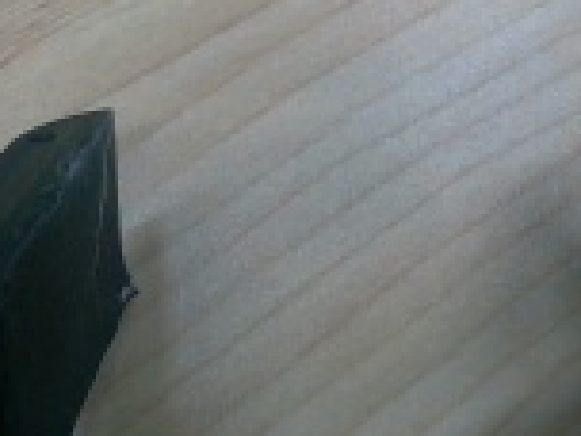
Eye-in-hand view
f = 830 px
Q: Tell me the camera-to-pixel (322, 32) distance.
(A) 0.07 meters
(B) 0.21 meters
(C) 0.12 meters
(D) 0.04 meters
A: C
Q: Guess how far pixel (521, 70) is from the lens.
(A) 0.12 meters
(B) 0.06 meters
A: A
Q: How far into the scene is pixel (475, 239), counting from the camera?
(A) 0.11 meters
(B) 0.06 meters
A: A
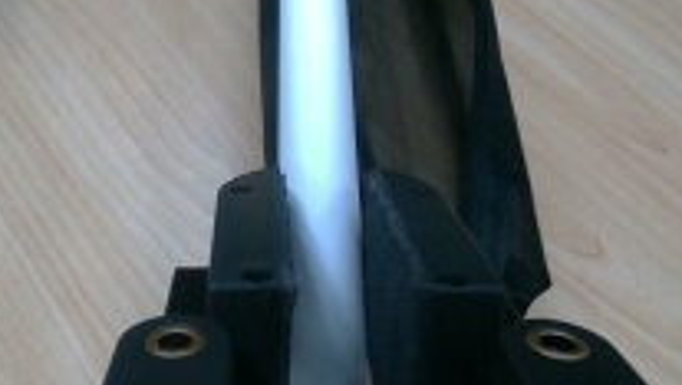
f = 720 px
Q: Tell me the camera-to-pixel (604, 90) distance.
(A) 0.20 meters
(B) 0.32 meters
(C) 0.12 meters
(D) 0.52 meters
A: B
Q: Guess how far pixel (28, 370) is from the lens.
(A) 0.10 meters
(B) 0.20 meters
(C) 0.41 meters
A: B
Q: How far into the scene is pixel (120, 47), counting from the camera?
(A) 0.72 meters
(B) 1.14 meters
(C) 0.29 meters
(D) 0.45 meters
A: C
